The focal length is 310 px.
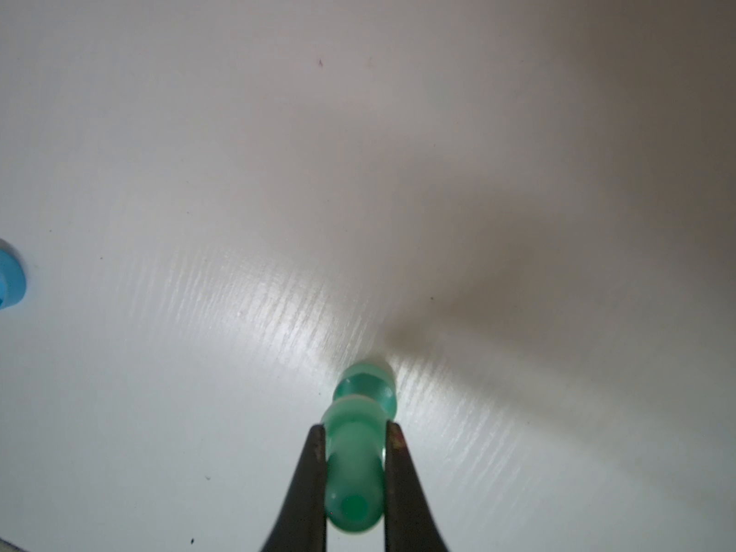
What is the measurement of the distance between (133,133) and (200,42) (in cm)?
4.0

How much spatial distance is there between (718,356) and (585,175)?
83 mm

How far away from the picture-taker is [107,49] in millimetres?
105

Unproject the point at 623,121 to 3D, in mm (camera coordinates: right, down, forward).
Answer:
(85, -48, 106)

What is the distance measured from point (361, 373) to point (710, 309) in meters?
0.130

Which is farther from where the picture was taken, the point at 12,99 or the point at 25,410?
the point at 25,410

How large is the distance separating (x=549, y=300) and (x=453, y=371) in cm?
4.4

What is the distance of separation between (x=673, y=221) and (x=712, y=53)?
0.049m

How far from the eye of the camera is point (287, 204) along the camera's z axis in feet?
0.378

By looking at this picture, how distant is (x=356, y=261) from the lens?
0.119 meters

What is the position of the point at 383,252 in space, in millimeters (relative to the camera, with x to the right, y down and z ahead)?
(6, -8, 118)

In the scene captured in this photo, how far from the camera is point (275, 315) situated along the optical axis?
0.125m

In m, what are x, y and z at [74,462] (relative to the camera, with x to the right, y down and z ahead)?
(-0.143, 0.085, 0.145)

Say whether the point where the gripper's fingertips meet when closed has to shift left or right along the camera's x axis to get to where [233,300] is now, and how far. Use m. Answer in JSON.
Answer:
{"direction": "left", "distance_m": 0.052}

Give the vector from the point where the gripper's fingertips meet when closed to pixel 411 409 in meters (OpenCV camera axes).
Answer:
(0.022, 0.003, 0.037)

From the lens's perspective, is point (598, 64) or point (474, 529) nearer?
point (598, 64)

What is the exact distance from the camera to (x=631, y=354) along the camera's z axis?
123mm

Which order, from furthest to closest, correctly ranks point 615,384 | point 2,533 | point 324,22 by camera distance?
point 2,533
point 615,384
point 324,22

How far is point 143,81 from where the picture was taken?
10.7cm

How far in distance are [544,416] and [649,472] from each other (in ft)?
0.158

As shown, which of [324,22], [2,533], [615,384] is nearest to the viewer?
[324,22]

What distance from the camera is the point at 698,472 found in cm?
13.2

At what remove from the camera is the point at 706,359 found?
4.81 inches

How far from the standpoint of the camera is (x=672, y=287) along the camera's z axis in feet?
0.385

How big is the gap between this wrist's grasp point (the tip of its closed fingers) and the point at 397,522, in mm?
37

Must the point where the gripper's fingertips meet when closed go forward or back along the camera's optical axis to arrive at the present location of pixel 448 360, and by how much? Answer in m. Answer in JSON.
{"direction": "forward", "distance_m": 0.031}

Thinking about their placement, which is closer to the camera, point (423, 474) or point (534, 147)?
point (534, 147)
